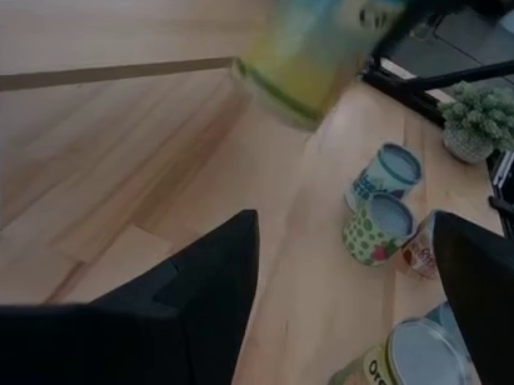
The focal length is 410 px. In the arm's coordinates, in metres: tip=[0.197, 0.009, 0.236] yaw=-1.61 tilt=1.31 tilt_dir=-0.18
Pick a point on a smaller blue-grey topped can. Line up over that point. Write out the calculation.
Smaller blue-grey topped can: pixel (392, 174)
Going straight down, the gripper lands: below the image
Offset right in the image ~ 0.162 m
Offset up in the image ~ 0.289 m
Image right, in the arm's axes = (cos(yaw), sin(yaw)) = (cos(-1.61), sin(-1.61)) = (-0.039, -0.999)
Image up, in the arm's axes = (-sin(yaw), cos(yaw)) = (0.999, -0.039)
Move = offset right * image right + offset up * image up = 0.162 * (-0.039, -0.999) + 0.289 * (0.999, -0.039) = (0.282, -0.173) m
Target = tip + move = (0.197, 0.009) + (0.282, -0.173) = (0.479, -0.164) m
Distance to move = sqrt(0.282**2 + (-0.173)**2) = 0.331 m
Lined up before moving (within 0.02 m)? 0.331 >= 0.02, so no
